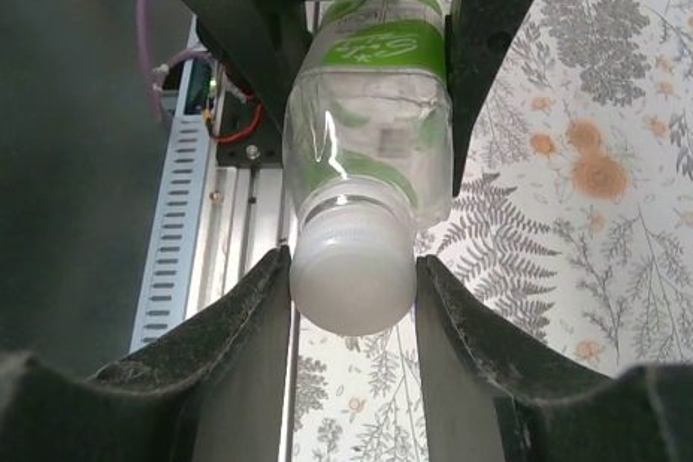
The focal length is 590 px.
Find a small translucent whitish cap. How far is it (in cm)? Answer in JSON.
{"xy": [353, 286], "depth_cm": 14.1}
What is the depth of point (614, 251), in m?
0.476
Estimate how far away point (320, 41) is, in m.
0.208
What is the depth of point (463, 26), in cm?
17.2
